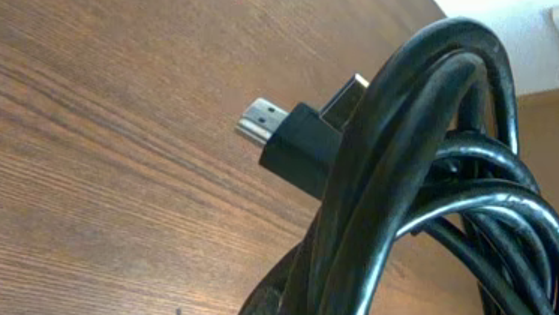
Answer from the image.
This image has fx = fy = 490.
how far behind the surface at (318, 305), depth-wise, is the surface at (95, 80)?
Approximately 24.4 cm

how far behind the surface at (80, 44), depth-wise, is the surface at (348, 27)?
Approximately 22.9 cm

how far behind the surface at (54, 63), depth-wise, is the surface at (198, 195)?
Approximately 6.4 cm

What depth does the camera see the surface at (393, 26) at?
Approximately 61.8 cm

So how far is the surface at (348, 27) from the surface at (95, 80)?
Approximately 31.1 cm

